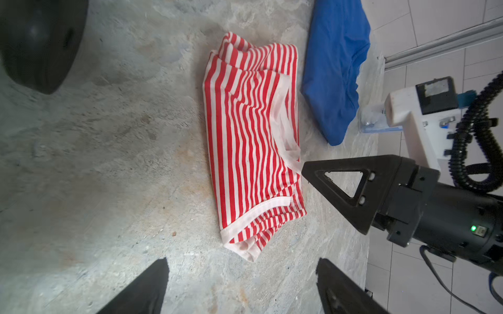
The folded blue shirt at (335,68) on the left side of the tool? Yes or no?
Answer: no
need to line up on the folded red-and-white striped shirt at (252,141), how much each way
(in cm)
Answer: right 1.3; up 2.2
In the wrist image, what vertical offset does the folded blue shirt at (335,68) have from the end effector's pointing axis? (in cm)
Answer: up 9.3
